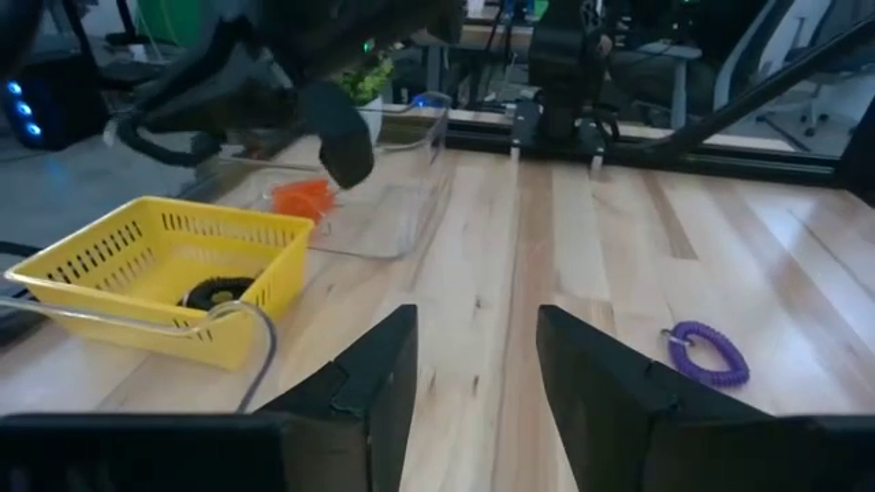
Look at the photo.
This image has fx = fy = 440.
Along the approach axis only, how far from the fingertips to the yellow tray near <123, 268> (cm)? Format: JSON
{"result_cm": 21.0}
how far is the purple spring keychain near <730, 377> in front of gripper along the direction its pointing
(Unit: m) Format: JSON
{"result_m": 0.139}
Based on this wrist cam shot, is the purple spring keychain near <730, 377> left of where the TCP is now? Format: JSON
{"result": false}
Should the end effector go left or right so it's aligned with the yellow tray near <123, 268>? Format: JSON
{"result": "left"}
